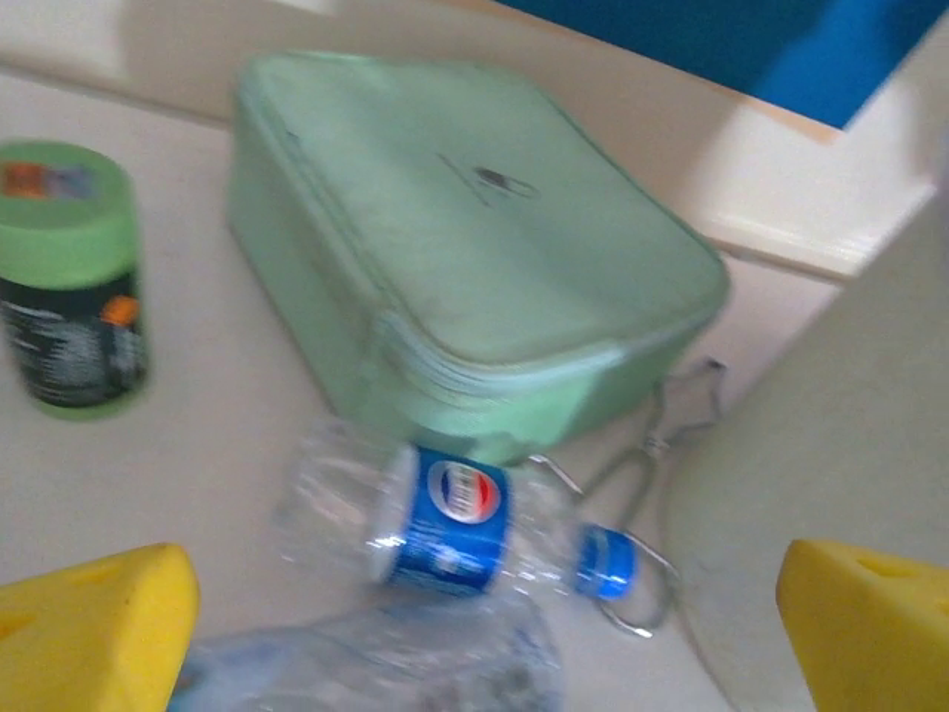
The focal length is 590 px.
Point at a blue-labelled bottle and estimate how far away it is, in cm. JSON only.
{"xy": [401, 512], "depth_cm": 21.3}
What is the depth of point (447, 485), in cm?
22.5
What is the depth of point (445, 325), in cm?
23.6
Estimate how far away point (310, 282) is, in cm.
27.9
